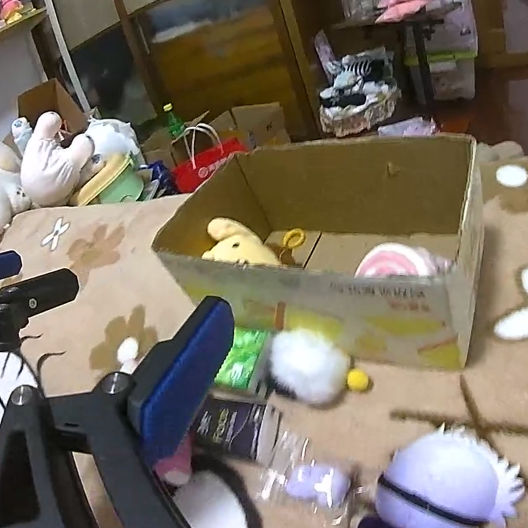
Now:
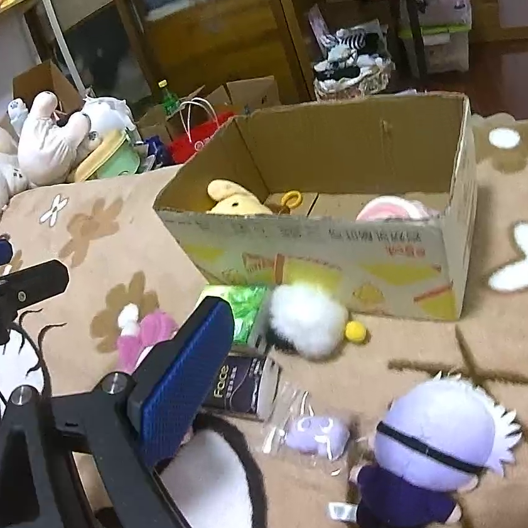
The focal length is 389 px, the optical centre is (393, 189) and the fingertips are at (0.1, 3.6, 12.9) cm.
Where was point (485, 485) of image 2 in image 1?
out of view
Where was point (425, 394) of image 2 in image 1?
[428, 449]
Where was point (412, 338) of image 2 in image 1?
[415, 387]
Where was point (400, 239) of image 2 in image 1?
[403, 295]
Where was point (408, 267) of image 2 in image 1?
[412, 320]
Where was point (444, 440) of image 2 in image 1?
[446, 496]
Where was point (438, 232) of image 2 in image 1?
[443, 290]
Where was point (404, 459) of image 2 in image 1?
[405, 513]
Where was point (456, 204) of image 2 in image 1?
[462, 258]
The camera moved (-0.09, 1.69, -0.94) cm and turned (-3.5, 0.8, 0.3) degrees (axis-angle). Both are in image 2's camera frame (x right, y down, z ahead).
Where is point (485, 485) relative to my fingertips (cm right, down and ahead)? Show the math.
Same point in image 1: out of view, so can't triangulate
Depth by eye ≈ 17.5 cm
Right of the camera ≈ 5.4 cm
Down from the camera ≈ 17.4 cm
Offset = (right, down, depth) − fingertips = (5.4, 17.4, 17.5) − (0.1, 3.6, 12.9) = (5.3, 13.8, 4.6) cm
If I closed now, would that point be between the fingertips? no
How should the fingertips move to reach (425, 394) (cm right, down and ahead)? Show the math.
Same point in image 1: (428, 449)
Lens distortion: too large to triangulate
Depth by eye ≈ 19.5 cm
Right of the camera ≈ 1.8 cm
Down from the camera ≈ 11.4 cm
Offset = (right, down, depth) − fingertips = (1.8, 11.4, 19.5) − (0.1, 3.6, 12.9) = (1.7, 7.8, 6.6) cm
If I closed now, would that point be between the fingertips? no
